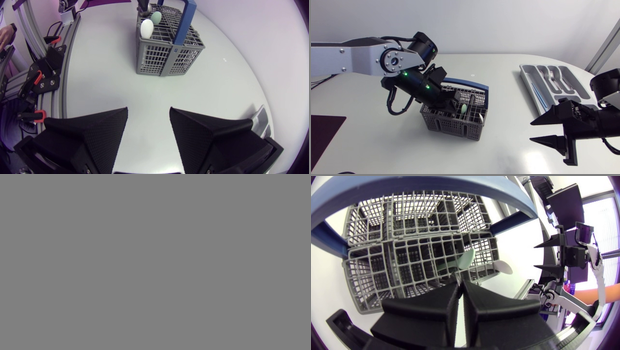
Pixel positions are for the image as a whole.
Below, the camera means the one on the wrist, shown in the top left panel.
Measured point to point, the basket located at (159, 57) and pixel (141, 47) are 5.2 cm apart.
The camera is separated from the basket located at (159, 57) by 25.0 cm.
The depth of pixel (114, 70) is 29.1 cm.
The real-world distance between pixel (198, 98) and pixel (145, 146) is approximately 19.2 cm.
